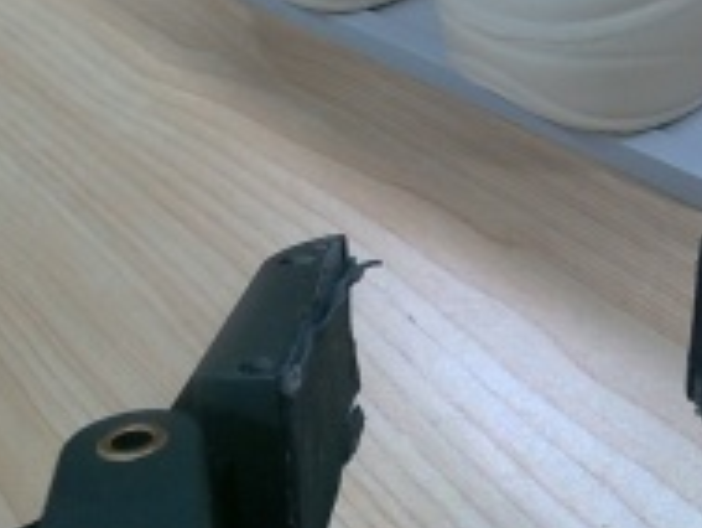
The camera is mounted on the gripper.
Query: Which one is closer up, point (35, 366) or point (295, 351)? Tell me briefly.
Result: Should be point (295, 351).
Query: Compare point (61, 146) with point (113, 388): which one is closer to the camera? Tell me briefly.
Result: Point (113, 388), it seems.
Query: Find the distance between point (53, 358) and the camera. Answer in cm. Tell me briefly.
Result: About 24.7 cm from the camera.
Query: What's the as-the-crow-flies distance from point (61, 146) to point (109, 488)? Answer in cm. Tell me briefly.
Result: Looks like 25.8 cm.
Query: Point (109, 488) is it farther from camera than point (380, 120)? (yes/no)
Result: No
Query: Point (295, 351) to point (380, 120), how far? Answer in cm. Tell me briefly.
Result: About 19.3 cm apart.
